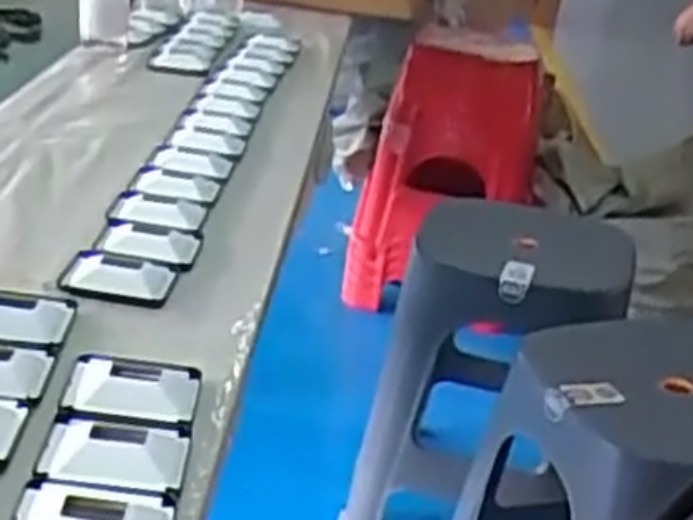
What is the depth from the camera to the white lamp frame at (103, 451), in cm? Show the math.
Opposite edges: (45, 447), (186, 463)
Real span parallel to the image plane ≈ 7.7 cm
Apparent span = √((186 − 45)² + (463 − 447)²) = 142 px
Focal length ≈ 1080 px
Distance from the camera = focal length × real span ÷ apparent span = 1080 × 7.7 ÷ 142 = 58.6 cm
